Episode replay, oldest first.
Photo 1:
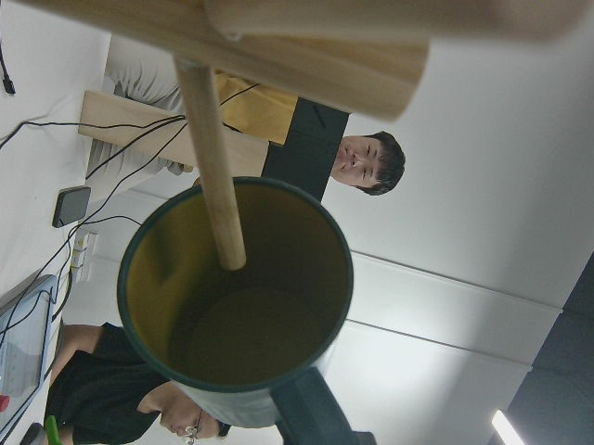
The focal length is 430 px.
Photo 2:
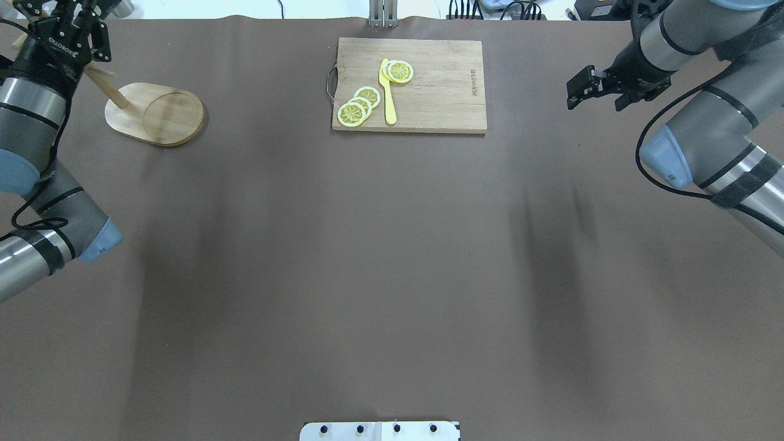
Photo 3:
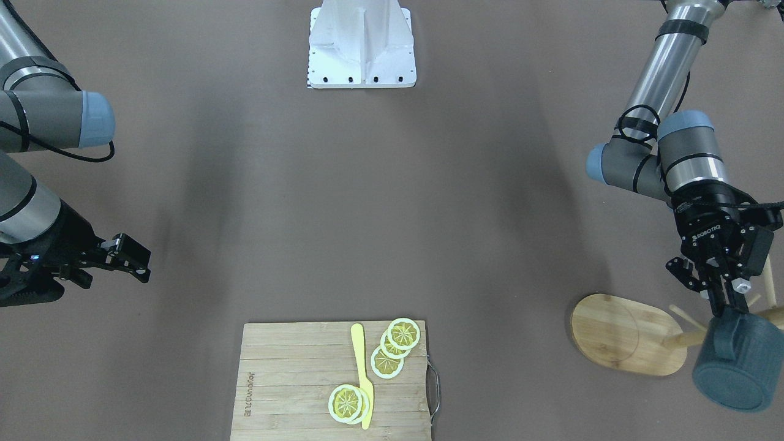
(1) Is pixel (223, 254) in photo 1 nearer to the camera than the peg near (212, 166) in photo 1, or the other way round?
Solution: peg near (212, 166) in photo 1
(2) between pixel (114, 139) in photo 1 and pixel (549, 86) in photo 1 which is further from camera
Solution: pixel (549, 86) in photo 1
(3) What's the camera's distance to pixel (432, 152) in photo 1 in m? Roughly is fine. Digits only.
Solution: 2.3
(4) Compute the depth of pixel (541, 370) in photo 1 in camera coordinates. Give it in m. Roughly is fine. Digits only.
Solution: 2.8
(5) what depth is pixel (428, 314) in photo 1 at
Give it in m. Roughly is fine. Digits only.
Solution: 2.6
